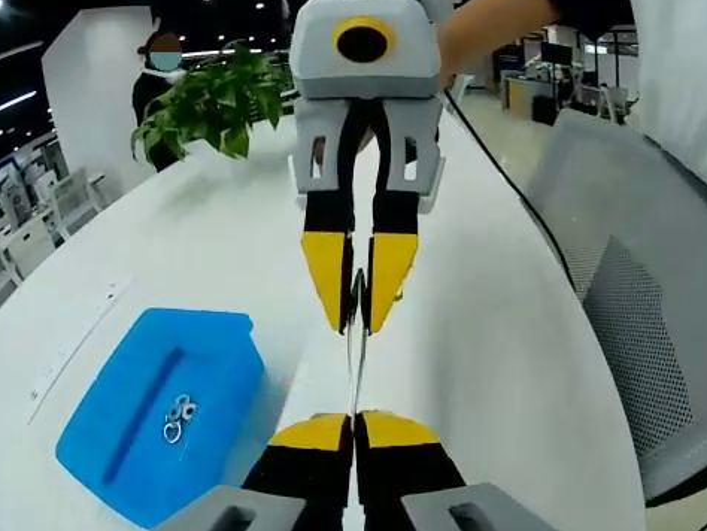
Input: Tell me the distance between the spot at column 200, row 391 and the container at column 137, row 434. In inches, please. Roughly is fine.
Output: About 3 inches apart.
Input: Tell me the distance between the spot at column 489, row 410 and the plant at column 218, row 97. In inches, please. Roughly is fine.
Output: About 27 inches apart.
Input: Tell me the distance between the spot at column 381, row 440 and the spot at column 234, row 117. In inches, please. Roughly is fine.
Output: About 27 inches apart.
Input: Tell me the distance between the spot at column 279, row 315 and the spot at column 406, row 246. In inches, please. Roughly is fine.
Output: About 7 inches apart.
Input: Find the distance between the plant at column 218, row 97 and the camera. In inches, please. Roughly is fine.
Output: I'd say 21 inches.
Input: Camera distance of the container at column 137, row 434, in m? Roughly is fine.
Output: The depth is 0.19 meters.
